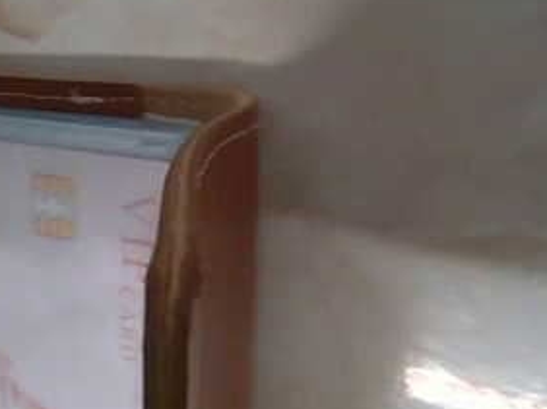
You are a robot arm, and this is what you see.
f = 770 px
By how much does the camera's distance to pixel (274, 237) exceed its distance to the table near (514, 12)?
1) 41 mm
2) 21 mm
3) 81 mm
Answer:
2
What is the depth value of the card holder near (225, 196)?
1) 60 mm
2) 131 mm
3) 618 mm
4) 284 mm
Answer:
2
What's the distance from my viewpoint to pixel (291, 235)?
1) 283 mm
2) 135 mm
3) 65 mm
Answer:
2
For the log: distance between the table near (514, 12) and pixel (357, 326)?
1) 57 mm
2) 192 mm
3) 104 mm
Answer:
1
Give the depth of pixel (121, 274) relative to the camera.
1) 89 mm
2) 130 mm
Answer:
2
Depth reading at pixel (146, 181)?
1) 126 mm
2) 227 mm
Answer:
1
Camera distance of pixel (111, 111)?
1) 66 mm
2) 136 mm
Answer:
2
